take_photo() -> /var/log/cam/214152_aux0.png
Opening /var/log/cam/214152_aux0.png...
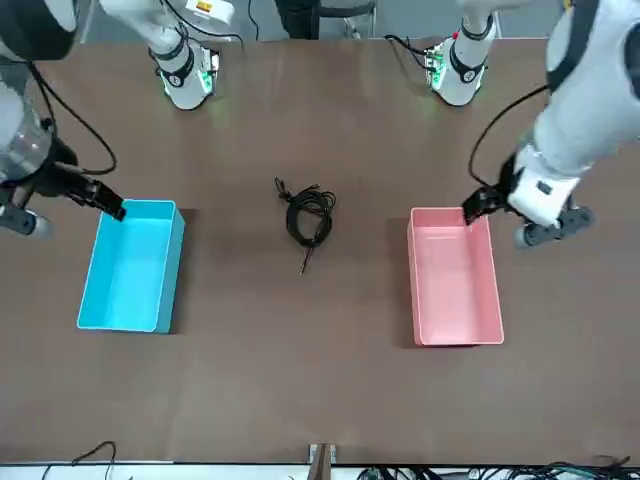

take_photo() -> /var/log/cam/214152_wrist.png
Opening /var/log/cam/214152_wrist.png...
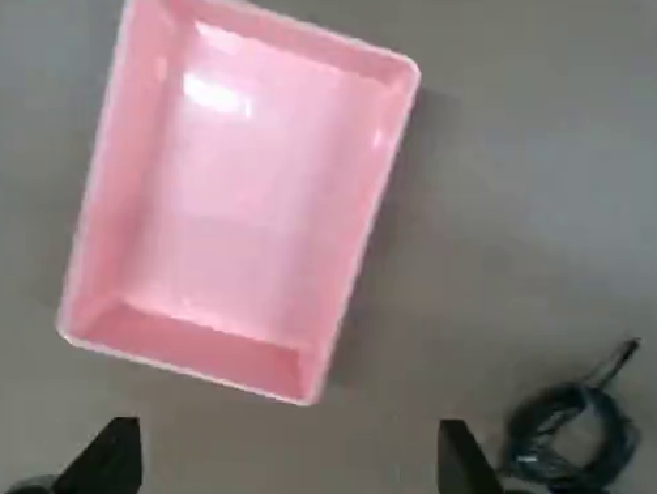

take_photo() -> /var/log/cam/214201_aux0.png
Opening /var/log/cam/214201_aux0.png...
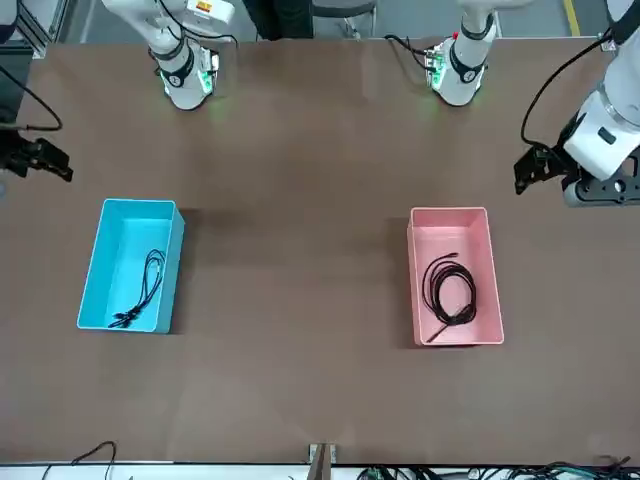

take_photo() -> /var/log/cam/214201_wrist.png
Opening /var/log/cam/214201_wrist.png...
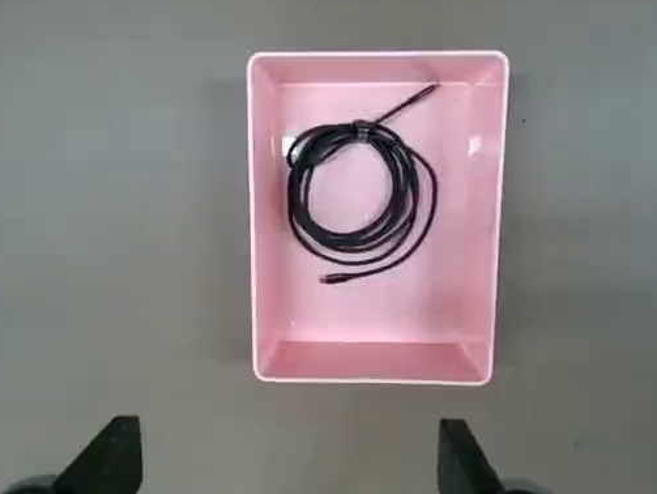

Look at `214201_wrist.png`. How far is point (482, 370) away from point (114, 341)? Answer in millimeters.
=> About 435 mm
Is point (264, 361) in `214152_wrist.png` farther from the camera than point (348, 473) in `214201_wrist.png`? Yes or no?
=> No
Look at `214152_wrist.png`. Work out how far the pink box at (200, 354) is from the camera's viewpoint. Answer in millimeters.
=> About 488 mm
